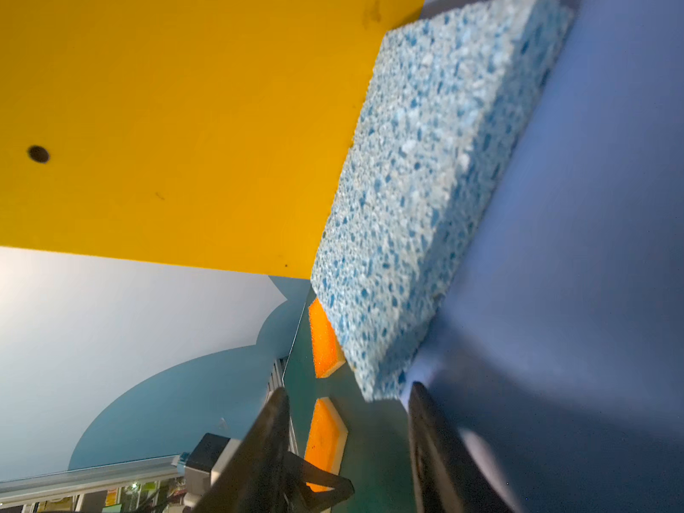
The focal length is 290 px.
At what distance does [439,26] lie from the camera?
0.088 m

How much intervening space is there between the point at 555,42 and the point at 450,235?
0.165ft

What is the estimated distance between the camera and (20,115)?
0.096 meters

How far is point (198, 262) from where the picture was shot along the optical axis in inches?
5.41

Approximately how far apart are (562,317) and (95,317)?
2.329ft

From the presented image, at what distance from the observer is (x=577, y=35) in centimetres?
6.5

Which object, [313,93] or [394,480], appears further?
[394,480]

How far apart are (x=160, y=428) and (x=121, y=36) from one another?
2.807 ft

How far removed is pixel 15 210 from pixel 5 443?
822 mm

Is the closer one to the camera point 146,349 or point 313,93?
point 313,93

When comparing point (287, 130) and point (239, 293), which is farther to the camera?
point (239, 293)

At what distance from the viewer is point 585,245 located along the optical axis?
0.203 feet

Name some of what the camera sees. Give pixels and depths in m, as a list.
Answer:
- blue board (619, 222): 0.057 m

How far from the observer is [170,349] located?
636 mm

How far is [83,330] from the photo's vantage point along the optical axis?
552mm

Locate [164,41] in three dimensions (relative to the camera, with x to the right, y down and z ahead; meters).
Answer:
(-0.064, -0.073, 0.099)

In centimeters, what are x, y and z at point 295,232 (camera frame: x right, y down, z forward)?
(-2.4, -1.2, 14.9)

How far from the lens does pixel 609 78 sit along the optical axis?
0.059m
